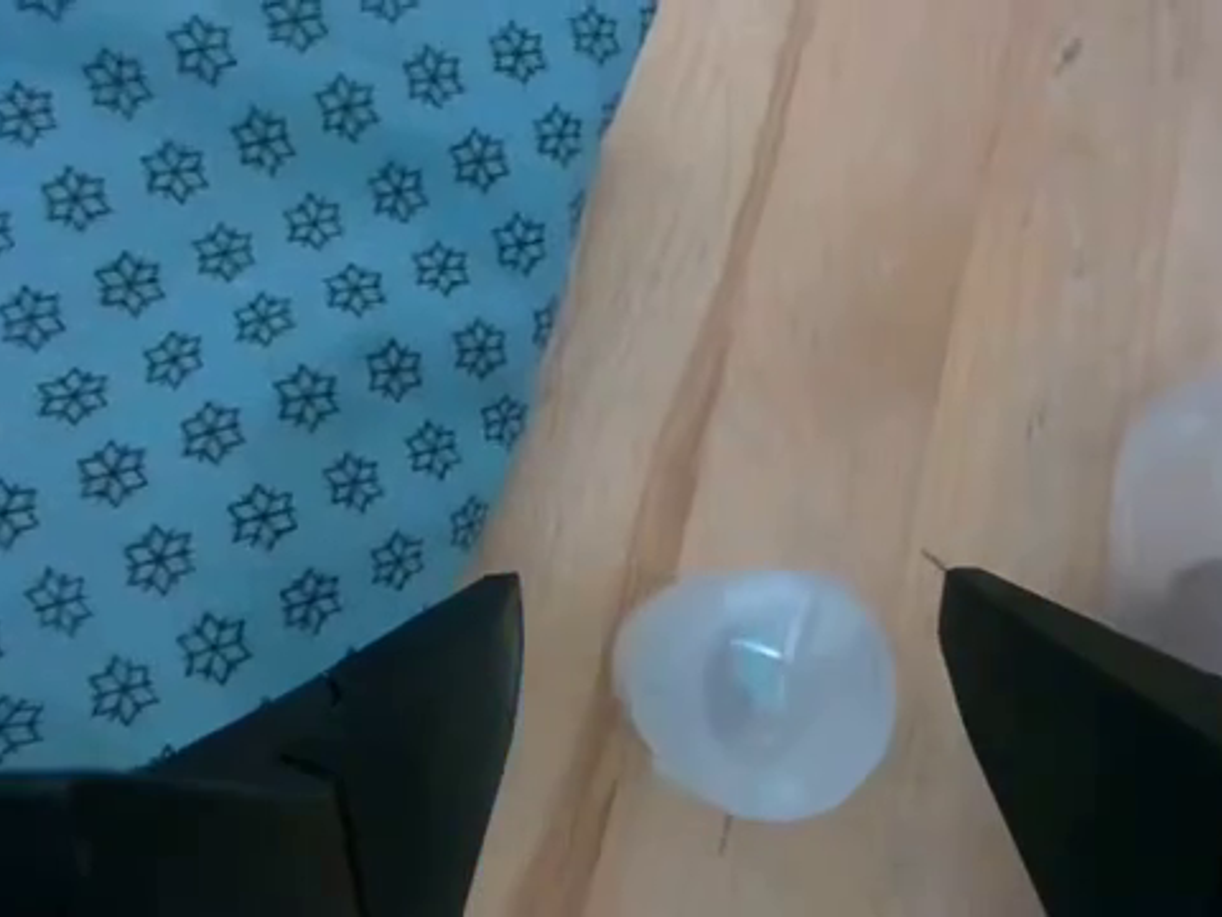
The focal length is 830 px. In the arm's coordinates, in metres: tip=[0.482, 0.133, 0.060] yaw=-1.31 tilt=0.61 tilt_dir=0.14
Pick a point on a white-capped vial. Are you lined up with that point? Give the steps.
White-capped vial: pixel (752, 689)
Spot straight below the gripper: (676, 627)
Offset right in the picture ~ 0.015 m
Offset up in the picture ~ -0.012 m
Picture right, in the arm's axes = (cos(yaw), sin(yaw)) = (cos(-1.31), sin(-1.31)) = (0.258, -0.966)
Picture up, in the arm's axes = (-sin(yaw), cos(yaw)) = (0.966, 0.258)
Move = offset right * picture right + offset up * picture up = 0.015 * (0.258, -0.966) + (-0.012) * (0.966, 0.258) = (-0.008, -0.018) m
New position = tip + move = (0.482, 0.133) + (-0.008, -0.018) = (0.474, 0.115) m
Length of the move = sqrt((-0.008)**2 + (-0.018)**2) = 0.01970 m
Lined up (within 0.02 m)? 0.01970 < 0.02, so yes
